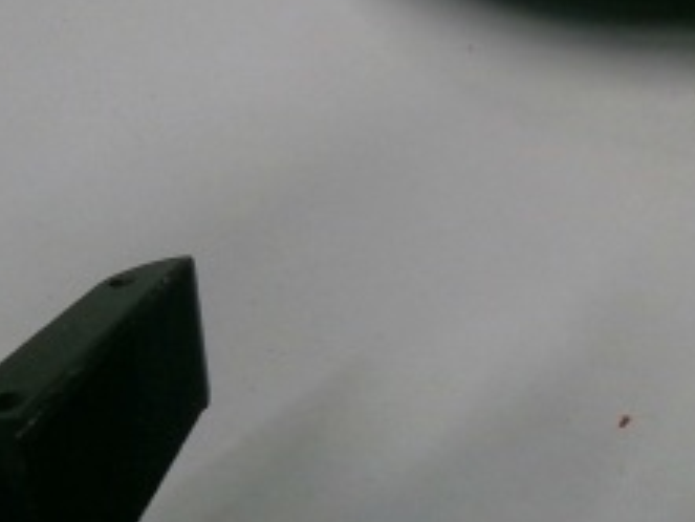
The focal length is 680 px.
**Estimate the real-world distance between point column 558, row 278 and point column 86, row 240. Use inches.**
4 inches

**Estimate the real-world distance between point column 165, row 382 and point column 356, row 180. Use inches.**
3 inches

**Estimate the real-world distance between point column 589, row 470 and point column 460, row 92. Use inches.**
4 inches

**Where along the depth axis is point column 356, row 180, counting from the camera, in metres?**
That's 0.16 metres.

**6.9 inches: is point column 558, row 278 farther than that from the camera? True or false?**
false

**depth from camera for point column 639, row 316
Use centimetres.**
13 centimetres or so.

